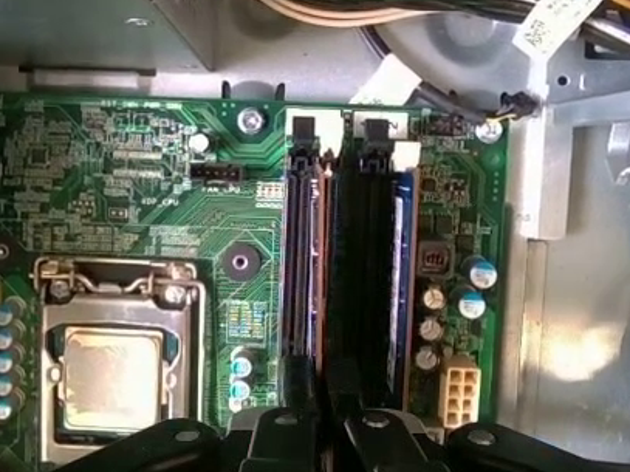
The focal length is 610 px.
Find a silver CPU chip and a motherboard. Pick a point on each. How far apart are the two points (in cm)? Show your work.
Silver CPU chip: pixel (109, 389), depth ~ 18.8 cm
Motherboard: pixel (20, 277), depth ~ 19.0 cm
Gap across the image ~ 4.4 cm
Depth gap = 19.0 - 18.8 = 0.2 cm
Distance = sqrt(gap across the image**2 + depth gap**2) = sqrt(4.4**2 + 0.2**2) = 4.4 cm
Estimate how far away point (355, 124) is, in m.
0.17
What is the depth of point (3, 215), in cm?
18.9
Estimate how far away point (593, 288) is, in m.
0.20
